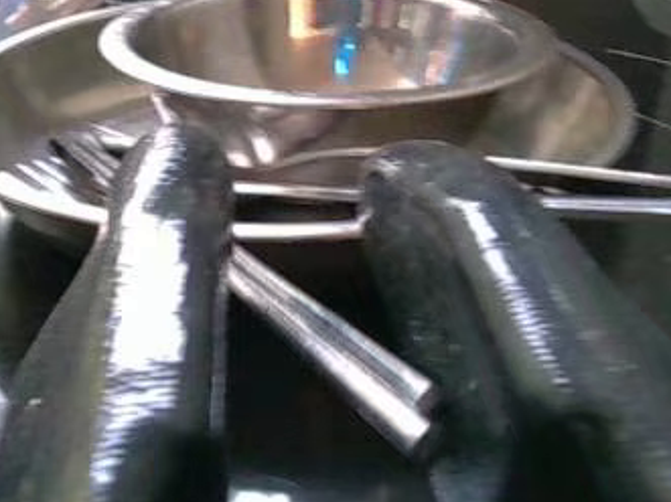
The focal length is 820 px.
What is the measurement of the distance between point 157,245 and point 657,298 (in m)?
0.148

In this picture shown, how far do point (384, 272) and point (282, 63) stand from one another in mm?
180

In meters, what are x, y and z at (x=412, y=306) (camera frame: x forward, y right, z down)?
(0.082, 0.007, 0.005)

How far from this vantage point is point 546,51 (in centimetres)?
19.9

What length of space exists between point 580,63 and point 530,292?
17.0cm

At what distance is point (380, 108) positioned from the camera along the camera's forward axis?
0.593 ft

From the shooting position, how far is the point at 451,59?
0.780 ft

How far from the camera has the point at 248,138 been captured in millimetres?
194

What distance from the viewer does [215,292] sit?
0.222 feet

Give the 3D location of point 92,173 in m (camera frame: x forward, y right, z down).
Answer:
(0.220, -0.070, -0.022)

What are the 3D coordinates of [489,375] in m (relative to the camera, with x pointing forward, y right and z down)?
(0.068, 0.012, 0.010)

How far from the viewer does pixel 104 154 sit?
22.3 centimetres

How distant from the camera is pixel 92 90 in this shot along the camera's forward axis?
247mm

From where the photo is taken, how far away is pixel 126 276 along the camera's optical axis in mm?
65

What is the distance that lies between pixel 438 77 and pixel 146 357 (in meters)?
0.195

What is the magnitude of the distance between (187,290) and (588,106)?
16.9 cm

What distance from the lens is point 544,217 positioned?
0.254 feet
